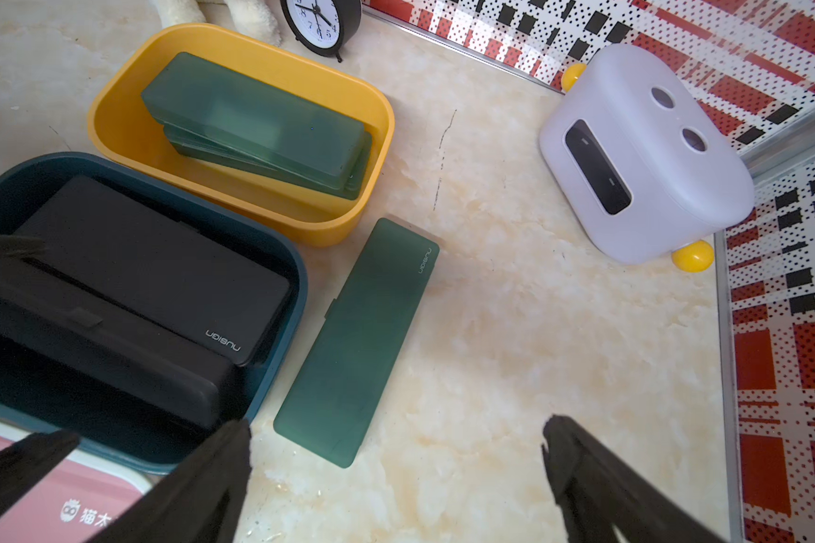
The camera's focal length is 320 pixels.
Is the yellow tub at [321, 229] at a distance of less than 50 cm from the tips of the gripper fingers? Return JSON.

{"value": true}

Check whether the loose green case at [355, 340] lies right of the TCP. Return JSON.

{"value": false}

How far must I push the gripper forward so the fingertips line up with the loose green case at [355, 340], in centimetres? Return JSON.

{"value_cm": 15.7}

